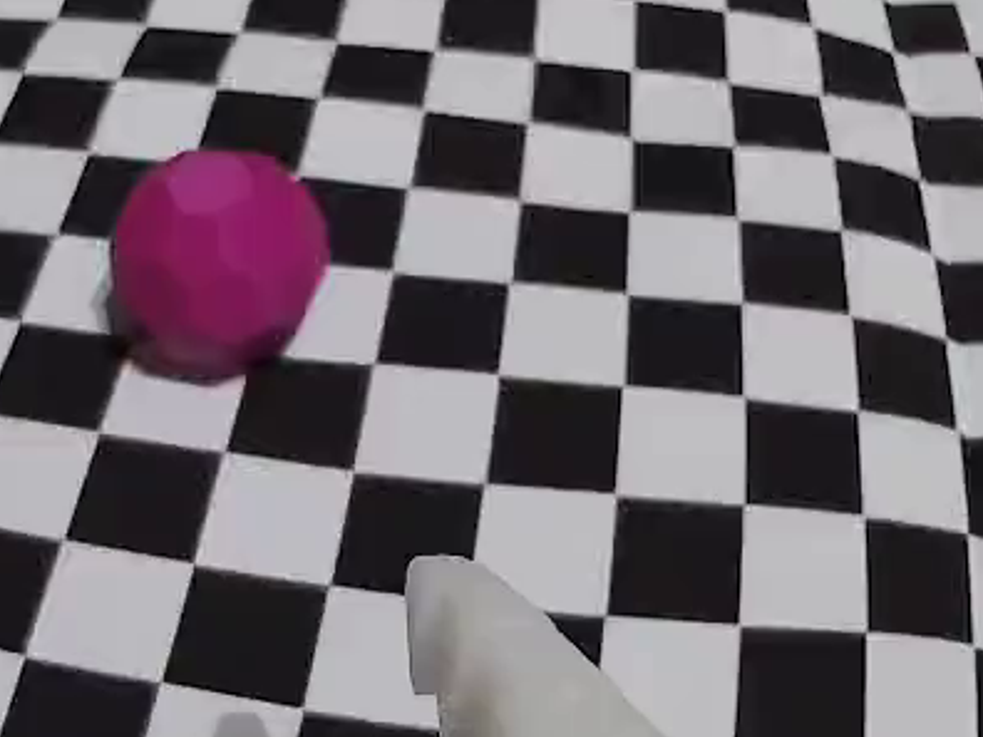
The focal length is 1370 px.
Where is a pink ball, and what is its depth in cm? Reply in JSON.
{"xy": [222, 236], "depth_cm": 19.8}
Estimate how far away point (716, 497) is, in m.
0.20
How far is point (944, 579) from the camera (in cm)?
18.5
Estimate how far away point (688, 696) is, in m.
0.18
